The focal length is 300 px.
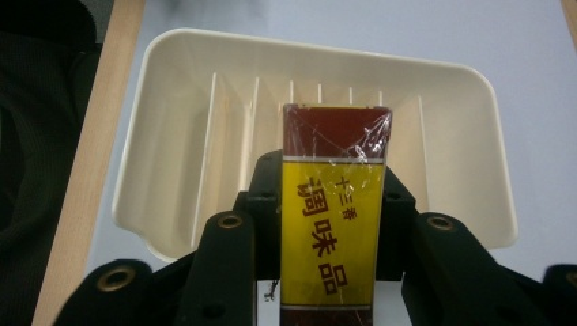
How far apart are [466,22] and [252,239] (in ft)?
1.311

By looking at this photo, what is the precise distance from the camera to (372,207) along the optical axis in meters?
0.072

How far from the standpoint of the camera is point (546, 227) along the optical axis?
282 mm

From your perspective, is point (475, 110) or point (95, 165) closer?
point (475, 110)

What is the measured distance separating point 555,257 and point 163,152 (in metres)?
0.357

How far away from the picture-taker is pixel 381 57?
0.196 metres

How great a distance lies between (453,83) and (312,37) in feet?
0.511

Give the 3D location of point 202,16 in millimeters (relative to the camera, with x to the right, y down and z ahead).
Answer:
(-88, -149, 301)

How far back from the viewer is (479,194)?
0.654 ft

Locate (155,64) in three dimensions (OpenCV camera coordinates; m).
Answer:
(-0.082, -0.061, 0.182)

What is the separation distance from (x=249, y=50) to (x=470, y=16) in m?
0.306

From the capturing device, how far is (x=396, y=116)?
0.254 m

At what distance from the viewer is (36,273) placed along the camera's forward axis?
23.8cm

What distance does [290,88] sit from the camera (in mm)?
228

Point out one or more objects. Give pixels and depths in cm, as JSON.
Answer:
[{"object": "packet", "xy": [334, 230], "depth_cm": 7.3}]

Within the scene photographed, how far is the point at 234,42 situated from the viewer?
18.8cm

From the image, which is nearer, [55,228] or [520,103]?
[55,228]

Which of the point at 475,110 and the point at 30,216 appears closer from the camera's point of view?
the point at 475,110
